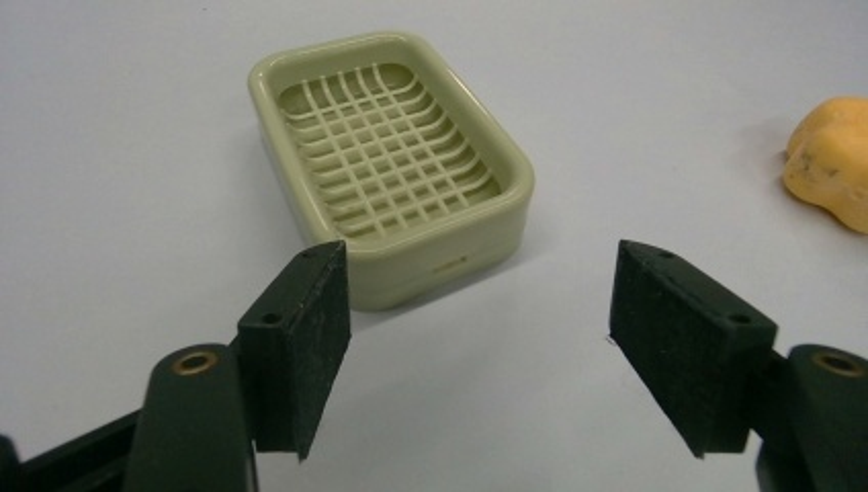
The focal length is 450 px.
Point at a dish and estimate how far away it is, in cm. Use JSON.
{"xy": [396, 162], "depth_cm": 18.7}
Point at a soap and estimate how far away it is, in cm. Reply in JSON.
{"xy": [832, 162], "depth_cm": 18.4}
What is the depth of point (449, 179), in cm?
17.9
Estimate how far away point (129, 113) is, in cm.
21.6
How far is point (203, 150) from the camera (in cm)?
20.5
